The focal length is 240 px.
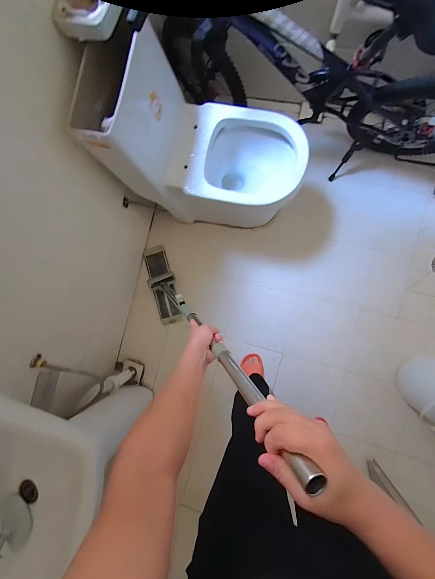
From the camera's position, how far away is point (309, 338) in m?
1.188

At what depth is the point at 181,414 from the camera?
374 mm

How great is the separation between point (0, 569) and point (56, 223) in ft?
3.070

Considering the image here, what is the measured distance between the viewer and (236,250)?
125.7 centimetres

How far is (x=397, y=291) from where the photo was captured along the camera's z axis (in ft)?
3.801

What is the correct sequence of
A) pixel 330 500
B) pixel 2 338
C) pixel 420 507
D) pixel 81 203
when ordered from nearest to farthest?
pixel 330 500 < pixel 2 338 < pixel 81 203 < pixel 420 507

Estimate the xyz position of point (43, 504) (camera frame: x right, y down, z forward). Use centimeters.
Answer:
(-46.5, 57.7, 64.9)

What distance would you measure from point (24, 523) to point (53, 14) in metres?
1.292

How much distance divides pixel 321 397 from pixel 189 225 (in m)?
1.077

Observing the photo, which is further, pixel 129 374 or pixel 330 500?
pixel 129 374

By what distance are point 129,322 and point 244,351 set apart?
639 mm

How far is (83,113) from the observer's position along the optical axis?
2.235 ft

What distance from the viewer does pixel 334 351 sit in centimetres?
117.4

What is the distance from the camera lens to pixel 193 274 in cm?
127.1

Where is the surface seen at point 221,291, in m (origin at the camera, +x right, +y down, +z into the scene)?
(0.018, 0.010, 1.273)

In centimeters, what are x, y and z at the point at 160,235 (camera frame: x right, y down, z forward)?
(-30.1, -28.6, 128.8)

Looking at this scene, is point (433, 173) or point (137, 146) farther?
point (433, 173)

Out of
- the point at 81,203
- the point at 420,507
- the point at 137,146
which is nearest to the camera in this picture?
the point at 137,146

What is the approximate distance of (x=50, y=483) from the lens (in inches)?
25.81

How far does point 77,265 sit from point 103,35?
0.682 metres

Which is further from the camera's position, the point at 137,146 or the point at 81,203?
the point at 81,203

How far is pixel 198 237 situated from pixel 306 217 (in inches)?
21.88

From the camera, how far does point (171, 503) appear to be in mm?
288
